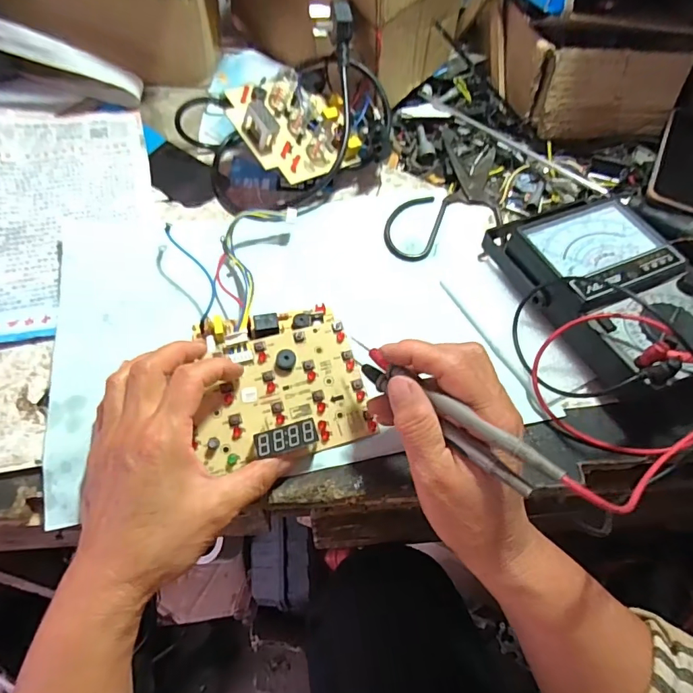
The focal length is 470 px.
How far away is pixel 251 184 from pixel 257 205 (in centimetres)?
3.0

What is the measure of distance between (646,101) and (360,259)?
1.134 ft

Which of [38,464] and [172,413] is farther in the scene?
[38,464]

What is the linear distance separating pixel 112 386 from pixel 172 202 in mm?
229

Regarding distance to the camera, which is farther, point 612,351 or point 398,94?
point 398,94

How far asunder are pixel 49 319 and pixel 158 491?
19.7 cm

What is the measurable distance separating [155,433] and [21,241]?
275 millimetres

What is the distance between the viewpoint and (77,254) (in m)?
0.396

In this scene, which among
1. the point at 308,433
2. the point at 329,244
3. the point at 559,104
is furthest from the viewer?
the point at 559,104

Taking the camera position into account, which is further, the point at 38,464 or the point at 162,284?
the point at 162,284

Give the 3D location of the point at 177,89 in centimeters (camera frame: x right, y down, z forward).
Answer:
(-19.8, -30.1, 55.1)

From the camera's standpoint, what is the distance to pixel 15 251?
16.10 inches

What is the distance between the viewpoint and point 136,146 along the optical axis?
484 mm

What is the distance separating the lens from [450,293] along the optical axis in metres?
0.402

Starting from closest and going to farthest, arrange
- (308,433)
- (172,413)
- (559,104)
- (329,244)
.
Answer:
(172,413) → (308,433) → (329,244) → (559,104)

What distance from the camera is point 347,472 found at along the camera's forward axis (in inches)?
12.49

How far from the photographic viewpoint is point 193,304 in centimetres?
39.0

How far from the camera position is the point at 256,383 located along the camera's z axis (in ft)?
1.084

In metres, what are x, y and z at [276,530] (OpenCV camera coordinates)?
(-0.113, 0.299, 0.765)

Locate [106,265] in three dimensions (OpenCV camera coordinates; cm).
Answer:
(-20.1, -6.8, 39.4)

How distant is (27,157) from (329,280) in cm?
33.0

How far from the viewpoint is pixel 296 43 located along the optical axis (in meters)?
0.524

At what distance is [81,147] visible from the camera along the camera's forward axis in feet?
1.561
